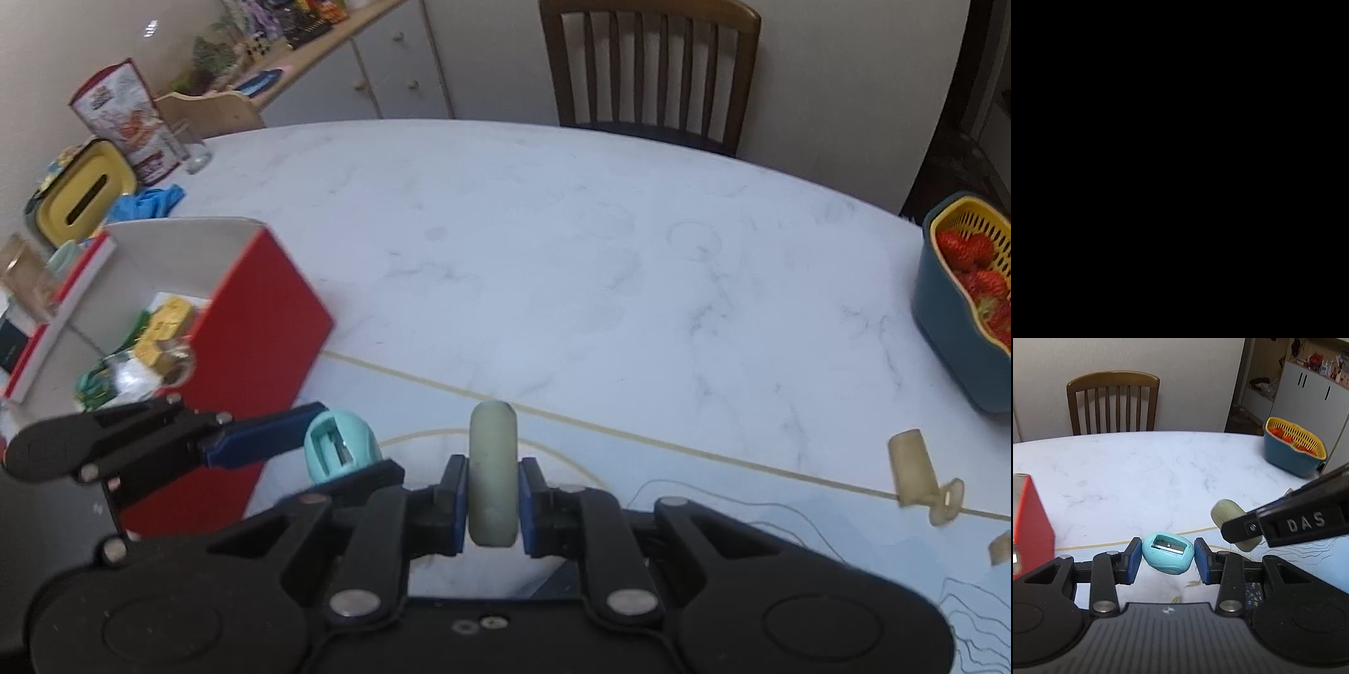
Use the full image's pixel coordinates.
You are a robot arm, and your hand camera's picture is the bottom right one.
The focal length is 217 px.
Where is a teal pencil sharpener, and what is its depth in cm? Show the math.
Position in the image: (1168, 553)
Opposite edges: (1161, 572), (1173, 533)
Size in the image = sqrt((1173 - 1161)**2 + (572 - 533)**2) = 41 px
Actual size ~ 2.9 cm
Distance = focal length * actual size / size in the image = 217 * 2.9 / 41 = 15.3 cm
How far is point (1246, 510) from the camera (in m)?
0.356
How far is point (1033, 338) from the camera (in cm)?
68.2
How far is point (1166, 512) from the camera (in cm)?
33.4
